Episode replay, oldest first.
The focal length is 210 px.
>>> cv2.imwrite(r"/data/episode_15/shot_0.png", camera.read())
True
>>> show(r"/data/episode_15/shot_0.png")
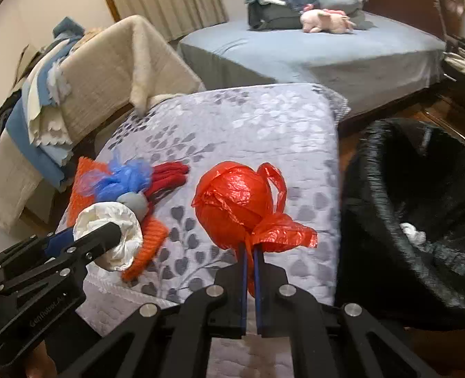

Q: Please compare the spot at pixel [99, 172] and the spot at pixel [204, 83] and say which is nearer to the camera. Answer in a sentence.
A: The spot at pixel [99, 172] is the nearer one.
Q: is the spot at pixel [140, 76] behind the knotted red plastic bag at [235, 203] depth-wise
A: Yes.
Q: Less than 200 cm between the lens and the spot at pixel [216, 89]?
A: Yes.
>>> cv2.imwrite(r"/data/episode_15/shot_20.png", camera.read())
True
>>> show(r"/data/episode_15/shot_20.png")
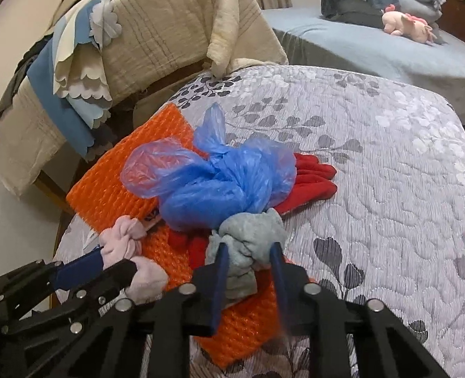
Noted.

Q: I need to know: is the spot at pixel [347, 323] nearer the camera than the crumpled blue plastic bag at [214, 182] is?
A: Yes.
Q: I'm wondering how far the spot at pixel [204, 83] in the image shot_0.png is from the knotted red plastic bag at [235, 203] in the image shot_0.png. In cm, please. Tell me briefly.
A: About 164 cm, straight-line.
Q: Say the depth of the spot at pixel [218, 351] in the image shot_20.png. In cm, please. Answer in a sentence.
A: The depth is 12 cm.
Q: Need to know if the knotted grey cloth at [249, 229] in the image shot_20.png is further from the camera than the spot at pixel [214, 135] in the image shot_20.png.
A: No.
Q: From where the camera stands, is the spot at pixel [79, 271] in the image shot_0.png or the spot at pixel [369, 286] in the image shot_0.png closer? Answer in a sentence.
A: The spot at pixel [79, 271] in the image shot_0.png is nearer the lens.
